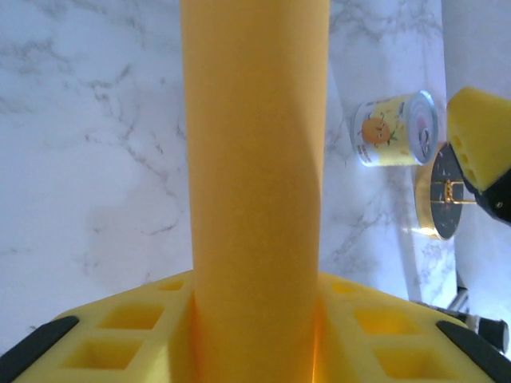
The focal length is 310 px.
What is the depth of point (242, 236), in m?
0.067
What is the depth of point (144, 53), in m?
0.189
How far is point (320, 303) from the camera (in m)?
0.076
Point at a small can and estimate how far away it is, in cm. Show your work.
Pixel: (394, 131)
Edge pixels: (352, 143), (436, 124)
Span in pixels = √((436 - 352)² + (143 - 124)²) = 86 px
True span ≈ 9.2 cm
Depth = focal length · true span / span in pixels = 310 · 9.2 / 86 = 33.2 cm
